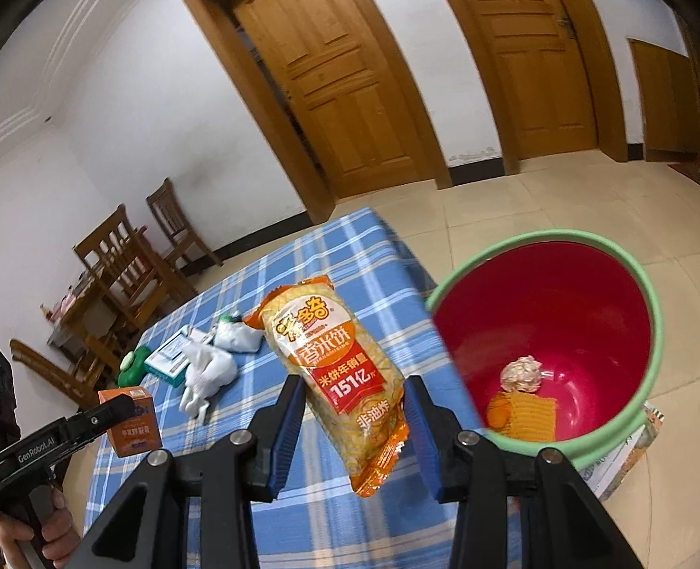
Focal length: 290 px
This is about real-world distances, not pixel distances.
Going straight from the point at (x=311, y=338) to the point at (x=491, y=149) covers 1.79 m.
The estimated depth of the point at (x=163, y=269) from the camera is 1.53 m.
The estimated depth of the point at (x=337, y=209) from the camera is 2.13 m.
Given the point at (x=409, y=287) and the point at (x=491, y=149), the farther one from the lens is the point at (x=491, y=149).
The camera sees the point at (x=418, y=198) at a depth of 1.73 m.
The range from the camera to the point at (x=256, y=206) is 2.06 m.
